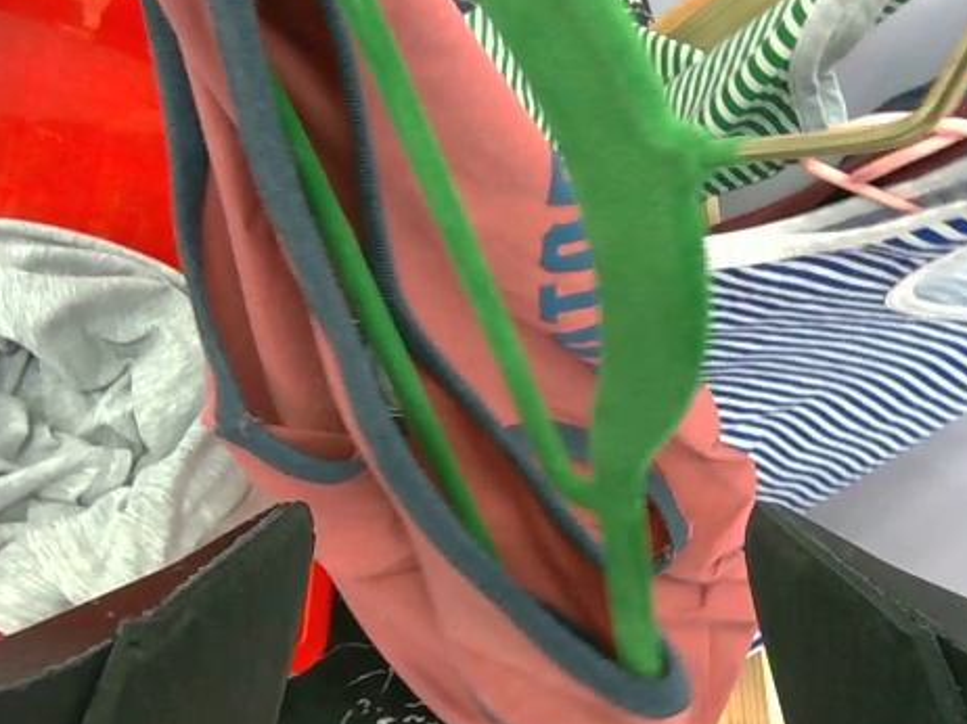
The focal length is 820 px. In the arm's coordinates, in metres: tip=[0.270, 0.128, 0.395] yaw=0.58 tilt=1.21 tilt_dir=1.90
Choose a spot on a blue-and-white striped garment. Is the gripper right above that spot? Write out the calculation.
Blue-and-white striped garment: at (827, 381)
Going straight down, the gripper lands at: (163, 602)
Offset right in the picture ≈ 0.316 m
Offset up in the picture ≈ 0.123 m
Picture right, in the arm's axes = (cos(yaw), sin(yaw)) = (cos(0.58), sin(0.58)) = (0.836, 0.548)
Picture up, in the arm's axes = (-sin(yaw), cos(yaw)) = (-0.548, 0.836)
Move = offset right · picture right + offset up · picture up = 0.316 · (0.836, 0.548) + 0.123 · (-0.548, 0.836) = (0.197, 0.276) m
New position = tip + move = (0.270, 0.128) + (0.197, 0.276) = (0.467, 0.404) m
Length of the move = √(0.197² + 0.276²) = 0.339 m
Lined up (within 0.02 m)? 0.339 ≥ 0.02, so no
